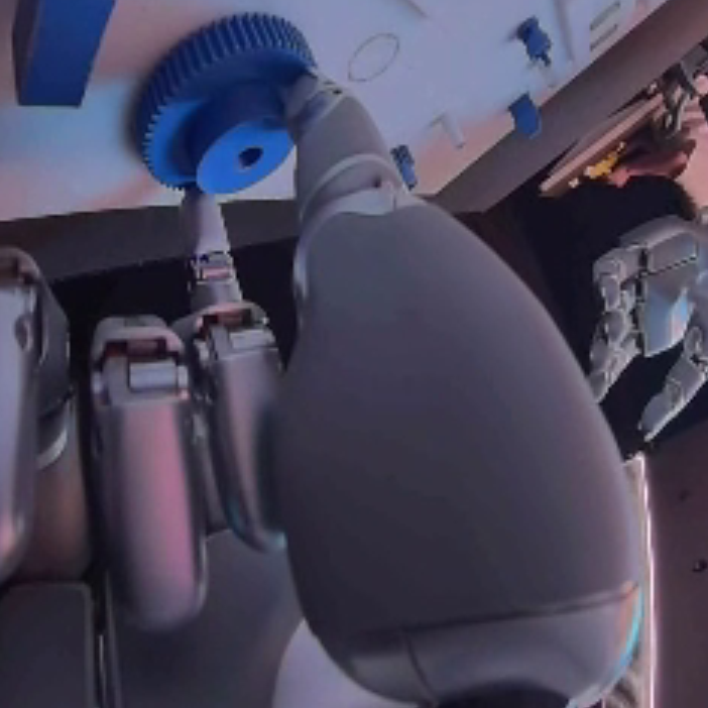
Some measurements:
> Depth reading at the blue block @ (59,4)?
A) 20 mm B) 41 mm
B)
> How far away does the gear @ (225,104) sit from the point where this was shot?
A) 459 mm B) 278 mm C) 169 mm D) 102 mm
D)
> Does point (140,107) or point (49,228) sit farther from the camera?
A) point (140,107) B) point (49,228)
B)
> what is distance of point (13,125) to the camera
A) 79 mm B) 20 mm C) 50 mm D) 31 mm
A)
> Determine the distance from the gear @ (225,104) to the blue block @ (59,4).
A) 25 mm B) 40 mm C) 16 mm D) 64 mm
D)
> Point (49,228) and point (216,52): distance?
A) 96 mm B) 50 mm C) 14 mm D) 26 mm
A)
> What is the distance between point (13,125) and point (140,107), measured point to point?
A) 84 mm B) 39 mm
B)
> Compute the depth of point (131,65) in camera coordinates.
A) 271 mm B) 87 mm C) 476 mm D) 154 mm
B)
